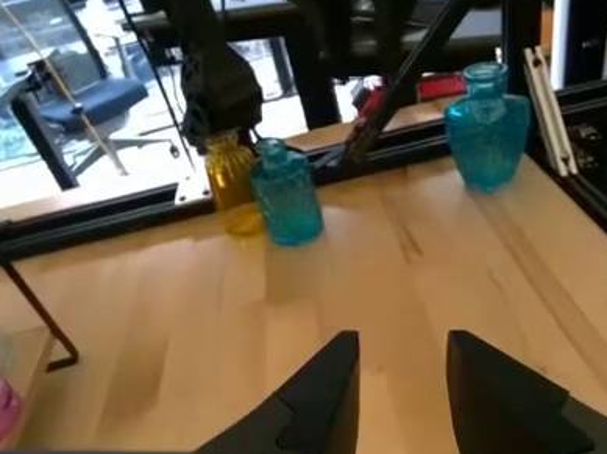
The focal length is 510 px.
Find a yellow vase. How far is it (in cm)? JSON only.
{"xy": [230, 155], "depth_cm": 53.6}
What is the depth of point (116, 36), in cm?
278.6
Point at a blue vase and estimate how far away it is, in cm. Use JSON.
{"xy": [486, 117], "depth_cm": 51.0}
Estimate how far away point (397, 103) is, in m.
0.593
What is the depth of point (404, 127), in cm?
67.8
